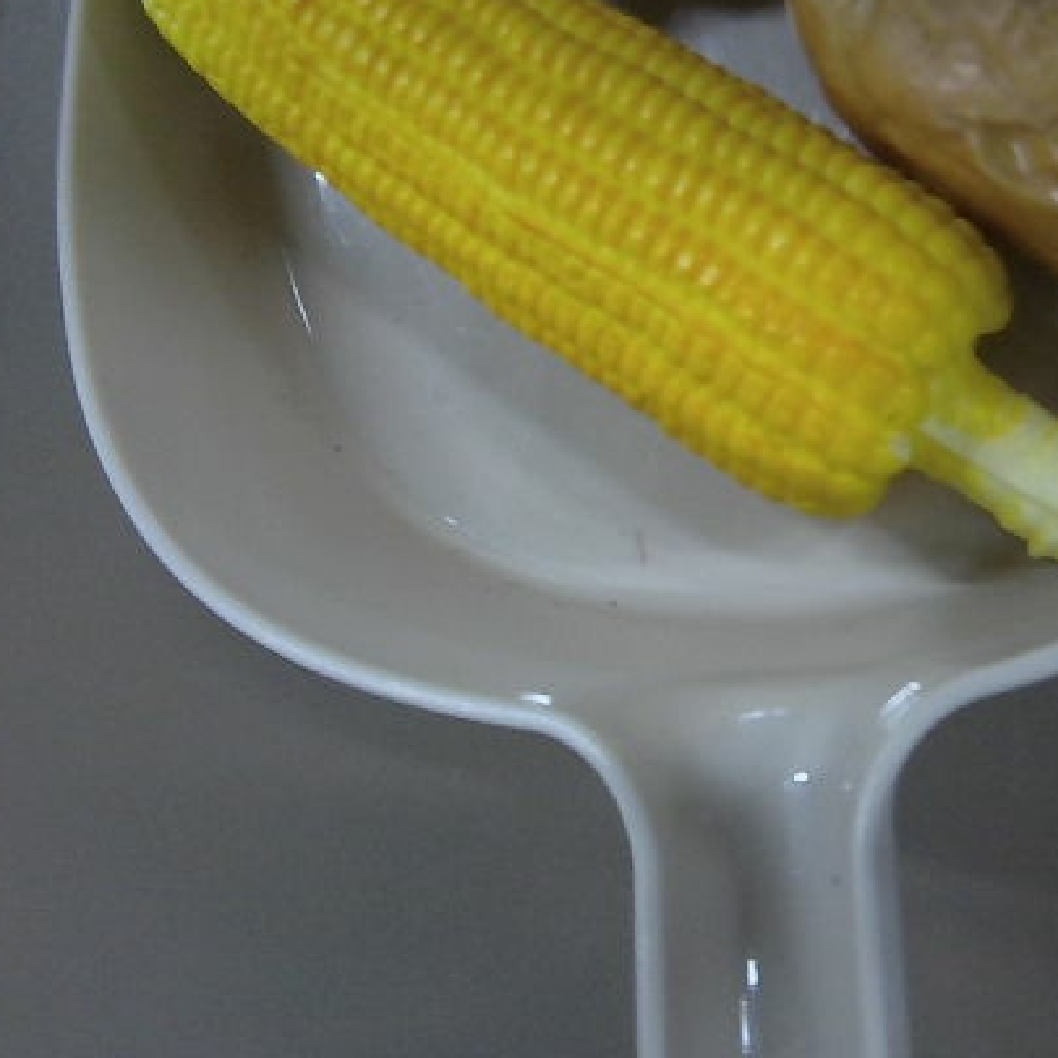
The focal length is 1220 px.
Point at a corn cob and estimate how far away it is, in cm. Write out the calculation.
Location: (751, 278)
Endpoints: (515, 325), (689, 52)
Apparent size = √((689 - 515)² + (325 - 52)²) = 324 px
Physical size ≈ 4.9 cm
Depth = focal length · physical size / apparent size = 1220 · 4.9 / 324 = 18.5 cm
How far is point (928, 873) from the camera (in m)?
0.214
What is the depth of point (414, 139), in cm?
18.4
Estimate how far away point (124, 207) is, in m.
0.218
